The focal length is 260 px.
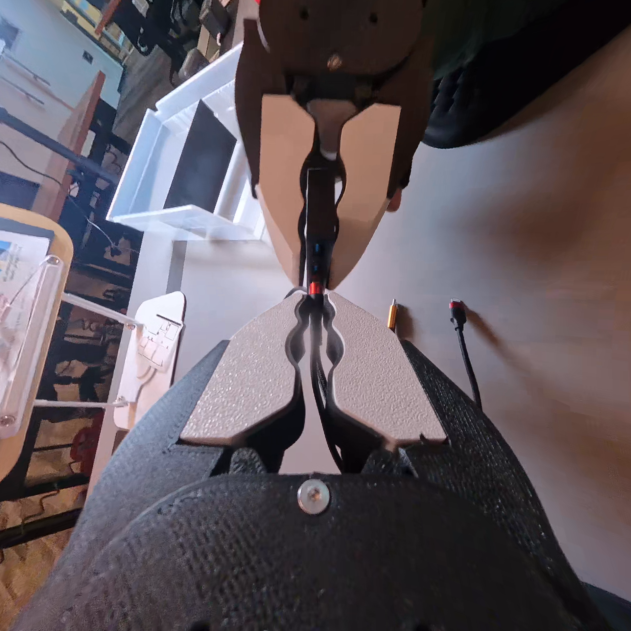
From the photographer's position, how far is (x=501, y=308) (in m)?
0.194

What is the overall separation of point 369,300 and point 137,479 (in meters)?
0.224

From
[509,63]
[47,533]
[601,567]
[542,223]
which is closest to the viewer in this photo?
[601,567]

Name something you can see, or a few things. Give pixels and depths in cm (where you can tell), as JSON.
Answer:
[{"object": "loose red-tipped cable", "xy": [458, 312]}, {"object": "black cable", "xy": [318, 392]}, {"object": "pale table", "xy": [477, 238], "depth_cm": 21.5}, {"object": "small orange adapter", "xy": [394, 314], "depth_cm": 23.0}, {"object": "white tray", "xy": [191, 219]}]

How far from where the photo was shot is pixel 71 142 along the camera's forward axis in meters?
1.512

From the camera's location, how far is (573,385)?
0.164 meters

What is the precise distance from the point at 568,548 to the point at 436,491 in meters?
0.183

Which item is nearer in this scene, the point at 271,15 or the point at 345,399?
the point at 345,399

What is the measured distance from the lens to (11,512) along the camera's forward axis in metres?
2.657

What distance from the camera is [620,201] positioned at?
172 millimetres

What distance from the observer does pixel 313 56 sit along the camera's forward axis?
4.70 inches

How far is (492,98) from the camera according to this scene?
216mm

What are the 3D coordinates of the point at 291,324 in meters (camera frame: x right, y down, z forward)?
(-0.010, 0.004, 0.103)

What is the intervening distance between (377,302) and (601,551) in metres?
0.201

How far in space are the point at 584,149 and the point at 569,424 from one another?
191 millimetres

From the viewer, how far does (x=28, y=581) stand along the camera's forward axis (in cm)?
215.5

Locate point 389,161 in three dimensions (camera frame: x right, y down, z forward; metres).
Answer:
(0.036, -0.074, 0.128)

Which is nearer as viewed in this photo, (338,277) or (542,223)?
(338,277)
